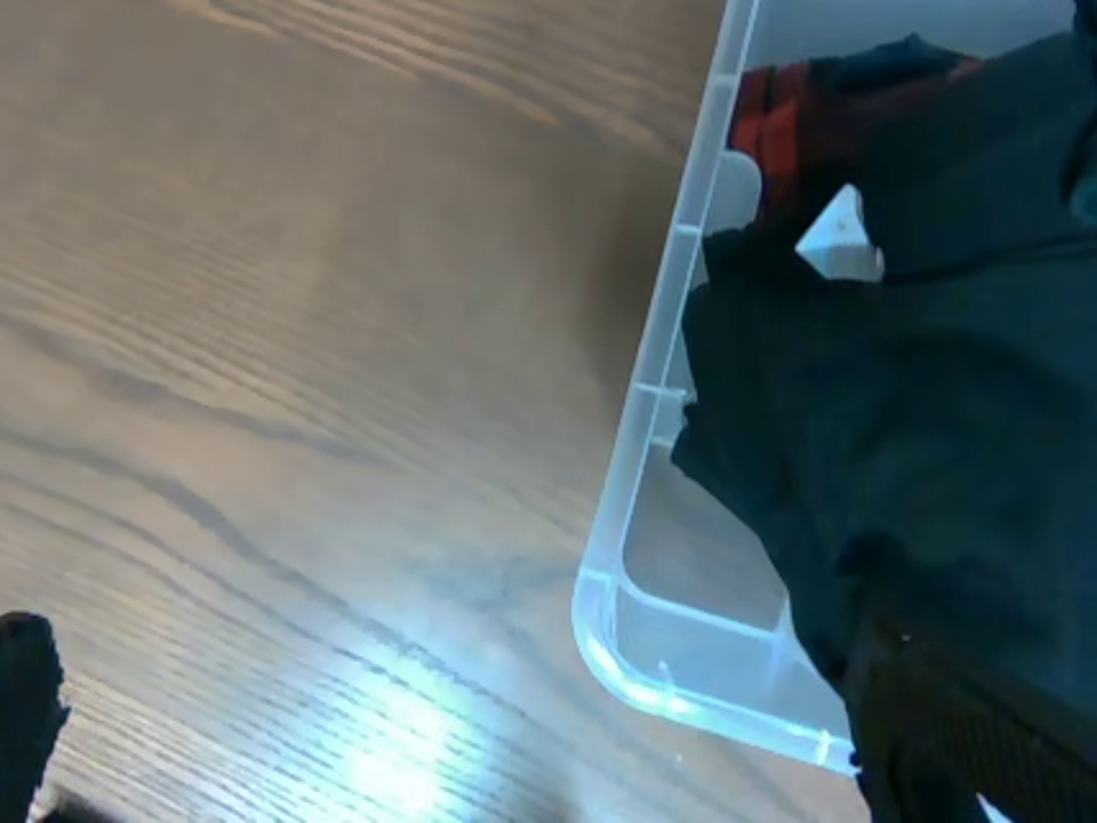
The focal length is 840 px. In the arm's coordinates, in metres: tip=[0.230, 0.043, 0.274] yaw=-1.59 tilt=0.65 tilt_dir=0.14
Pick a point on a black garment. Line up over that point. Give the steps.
Black garment: pixel (962, 424)
Where the gripper would land: (511, 555)
Gap right in the image ≈ 0.128 m
Gap up in the image ≈ 0.042 m
Image right, in the arm's axes = (cos(yaw), sin(yaw)) = (cos(-1.59), sin(-1.59)) = (-0.019, -1.000)
Image up, in the arm's axes = (-sin(yaw), cos(yaw)) = (1.000, -0.019)
Move = gap right · image right + gap up · image up = 0.128 · (-0.019, -1.000) + 0.042 · (1.000, -0.019) = (0.040, -0.129) m
Target = tip + move = (0.230, 0.043) + (0.040, -0.129) = (0.270, -0.086) m
Distance to move = √(0.040² + (-0.129)²) = 0.135 m
Lined up before the move (within 0.02 m)? 0.135 ≥ 0.02, so no
